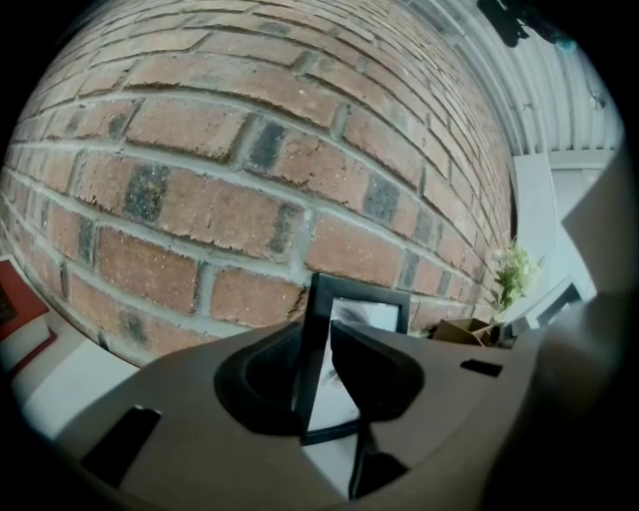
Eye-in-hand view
Operator: Tell me: the spot at pixel column 454, row 255 or the spot at pixel column 319, row 127, which is nearer the camera? Reply in plain English.
Robot: Pretty sure it's the spot at pixel column 319, row 127.
Operator: What distance is the spot at pixel column 410, row 235 from the camera at? Roughly is fine. Reply in plain English.
Robot: 15 centimeters or so.
Operator: How far back is the spot at pixel column 357, row 291 relative to the spot at pixel column 247, row 275, as seen by the camera? Roughly is fine. Reply in plain English.
Robot: The spot at pixel column 357, row 291 is farther by 3 centimeters.
Operator: Which is farther from the spot the photo was taken from, the spot at pixel column 382, row 161 or the spot at pixel column 273, row 239? Reply in plain English.
Robot: The spot at pixel column 382, row 161 is the farther one.
Operator: How far is the spot at pixel column 273, row 239 away from the spot at pixel column 382, row 161? Roughly is fine. Reply in plain English.
Robot: Roughly 13 centimeters in a straight line.
Operator: Straight-line distance, the spot at pixel column 319, row 127 to the spot at pixel column 247, row 275? Roughly is fine. Reply in plain English.
Robot: Roughly 13 centimeters.
